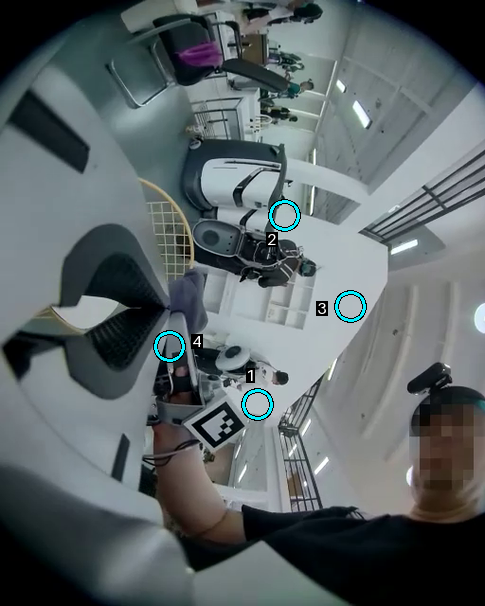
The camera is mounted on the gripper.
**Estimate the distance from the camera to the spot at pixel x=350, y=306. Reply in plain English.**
Approximately 2.17 m.

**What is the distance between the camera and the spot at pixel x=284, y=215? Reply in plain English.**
Close to 2.28 m.

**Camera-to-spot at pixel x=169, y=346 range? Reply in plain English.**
Roughly 0.17 m.

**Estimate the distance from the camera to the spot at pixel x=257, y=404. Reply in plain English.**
I'd estimate 2.38 m.

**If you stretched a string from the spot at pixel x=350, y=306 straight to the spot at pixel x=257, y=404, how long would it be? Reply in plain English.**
roughly 2.50 m

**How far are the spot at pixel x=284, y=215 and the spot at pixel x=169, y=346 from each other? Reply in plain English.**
Around 2.84 m, point to point.

